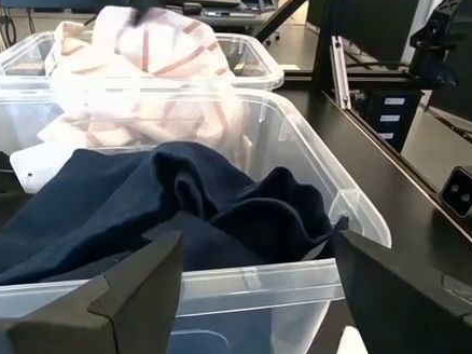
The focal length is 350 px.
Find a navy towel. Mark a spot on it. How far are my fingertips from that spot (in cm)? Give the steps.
Where the fingertips would meet: at (261, 244), depth ≈ 11.0 cm
Navy towel: at (114, 212), depth ≈ 15.6 cm
Forward = object depth - fingertip depth = 15.6 - 11.0 = 4.6 cm
Right of the fingertips ≈ -6.1 cm
Down from the fingertips ≈ -0.6 cm
Distance = √(forward² + right² + down²) = √(4.6² + (-6.1)² + (-0.6)²) = 7.7 cm
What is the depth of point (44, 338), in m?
0.04
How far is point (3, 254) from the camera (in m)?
0.17
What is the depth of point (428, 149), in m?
2.48
